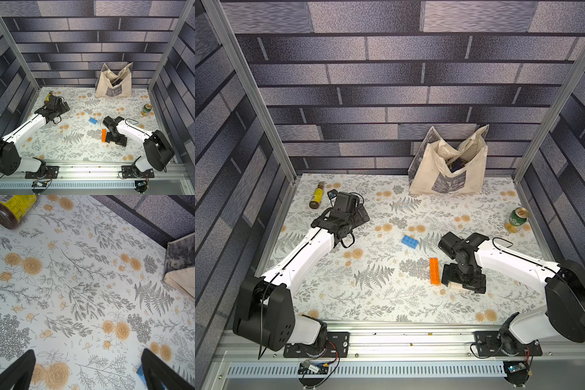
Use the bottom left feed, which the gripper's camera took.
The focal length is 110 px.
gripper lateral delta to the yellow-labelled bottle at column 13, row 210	left: 14.6 cm
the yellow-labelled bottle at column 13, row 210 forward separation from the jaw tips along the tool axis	20.1 cm
